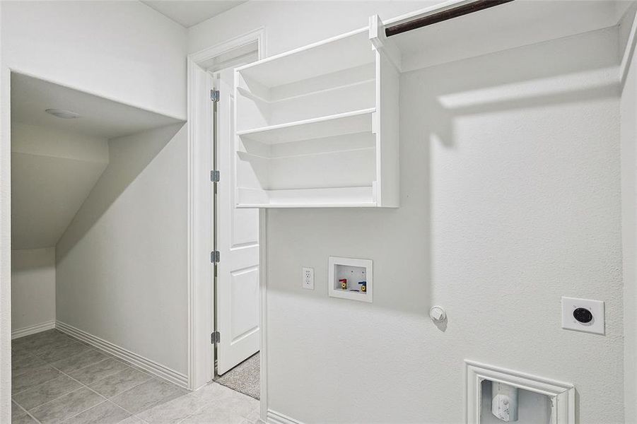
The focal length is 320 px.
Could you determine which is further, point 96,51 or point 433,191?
point 96,51

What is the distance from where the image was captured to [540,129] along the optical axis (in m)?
1.19

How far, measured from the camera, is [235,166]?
1.58 meters

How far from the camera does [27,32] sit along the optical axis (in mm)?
1517

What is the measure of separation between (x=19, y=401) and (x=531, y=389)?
301 cm

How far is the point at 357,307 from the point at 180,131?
1715 mm

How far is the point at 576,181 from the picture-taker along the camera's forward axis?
44.8 inches

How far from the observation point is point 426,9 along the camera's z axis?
1.27 m

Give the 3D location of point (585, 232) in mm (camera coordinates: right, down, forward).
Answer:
(939, 71, 1125)

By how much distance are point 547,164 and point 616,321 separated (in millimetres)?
577

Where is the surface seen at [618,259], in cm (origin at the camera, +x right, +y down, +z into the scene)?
(101, 16, 108)

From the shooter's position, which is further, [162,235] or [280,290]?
[162,235]

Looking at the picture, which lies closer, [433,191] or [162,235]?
[433,191]

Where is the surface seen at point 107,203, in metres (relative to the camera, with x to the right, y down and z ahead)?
(-1.88, -0.07, 2.85)

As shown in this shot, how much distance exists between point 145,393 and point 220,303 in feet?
2.48

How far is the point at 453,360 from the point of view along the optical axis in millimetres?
1345

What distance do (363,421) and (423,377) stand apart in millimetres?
407

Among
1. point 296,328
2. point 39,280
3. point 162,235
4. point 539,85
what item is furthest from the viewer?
point 39,280

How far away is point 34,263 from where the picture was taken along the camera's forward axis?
3.30m

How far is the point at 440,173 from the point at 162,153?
1.99m

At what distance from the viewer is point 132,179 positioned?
2.62m

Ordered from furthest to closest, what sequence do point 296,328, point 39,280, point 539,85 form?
point 39,280 > point 296,328 > point 539,85

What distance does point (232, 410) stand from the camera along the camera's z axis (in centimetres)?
204
